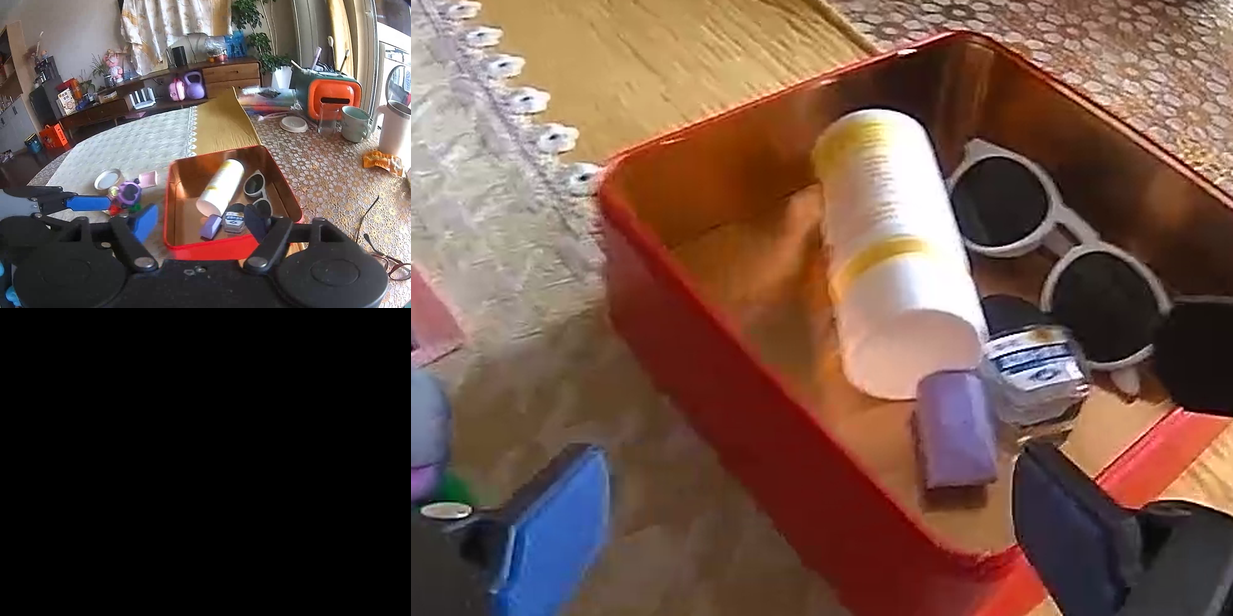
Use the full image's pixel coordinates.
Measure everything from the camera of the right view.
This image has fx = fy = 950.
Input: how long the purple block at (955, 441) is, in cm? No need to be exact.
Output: 4 centimetres
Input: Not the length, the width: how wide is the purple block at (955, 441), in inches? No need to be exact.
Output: 1 inch
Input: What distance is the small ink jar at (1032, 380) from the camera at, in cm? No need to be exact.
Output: 29 centimetres
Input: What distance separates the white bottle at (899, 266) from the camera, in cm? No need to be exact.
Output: 29 centimetres
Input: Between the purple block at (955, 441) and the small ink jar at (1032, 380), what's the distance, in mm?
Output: 34 millimetres
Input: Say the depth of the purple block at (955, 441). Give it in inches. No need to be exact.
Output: 11 inches
